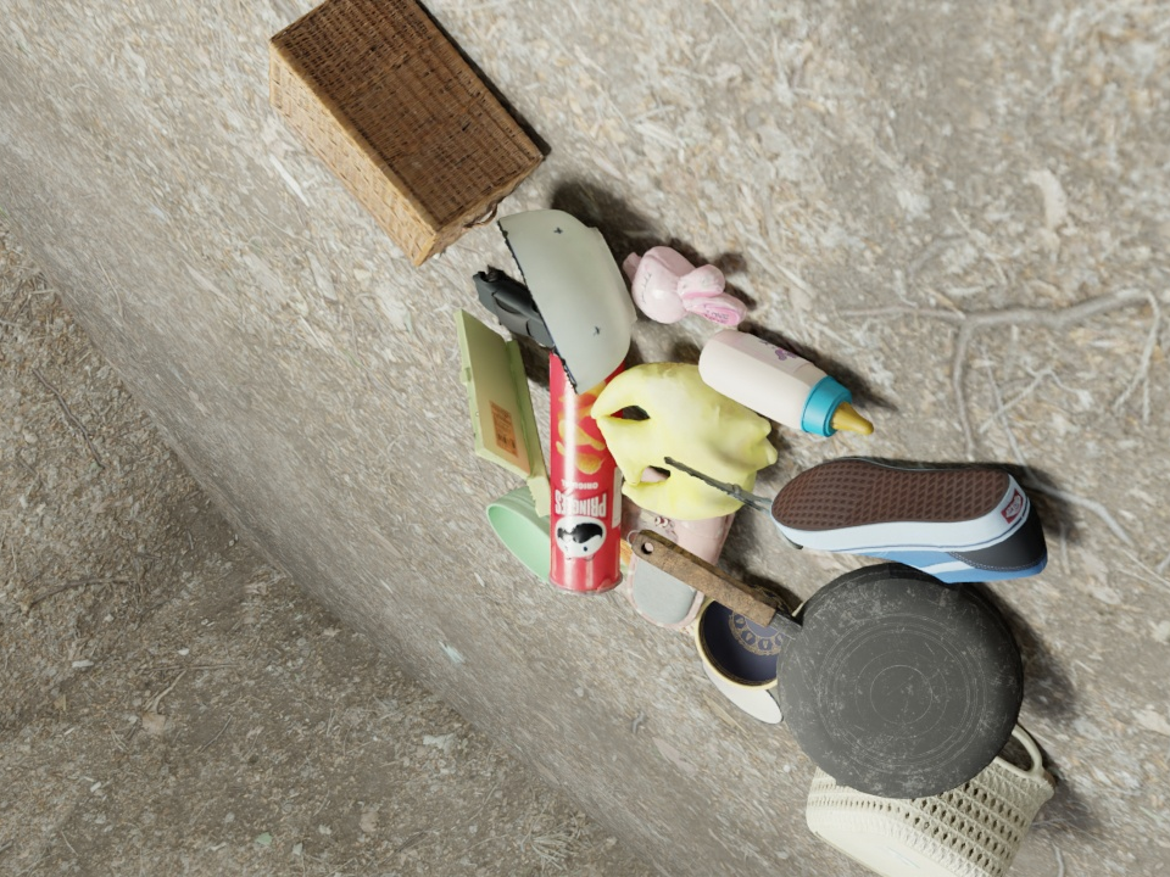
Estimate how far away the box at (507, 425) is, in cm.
110.1
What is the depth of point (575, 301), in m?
0.861
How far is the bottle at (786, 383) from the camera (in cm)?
84.1
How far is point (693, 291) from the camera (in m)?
0.830
